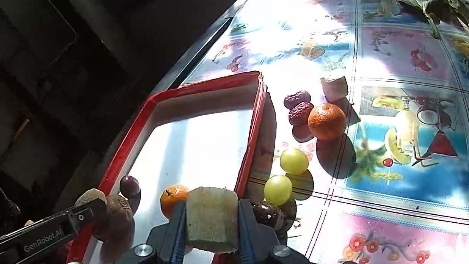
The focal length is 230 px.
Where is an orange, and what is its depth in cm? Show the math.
Position in the image: (174, 194)
Edge pixels: (161, 211), (182, 185)
Size in the image = √((182 − 161)² + (211 − 185)²) = 33 px
Actual size ≈ 3.3 cm
Depth = focal length × actual size ÷ size in the image = 230 × 3.3 ÷ 33 = 23.0 cm
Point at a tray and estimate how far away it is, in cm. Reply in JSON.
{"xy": [193, 135], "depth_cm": 30.8}
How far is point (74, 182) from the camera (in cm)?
152.0
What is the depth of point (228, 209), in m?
0.105
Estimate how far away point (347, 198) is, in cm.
16.3
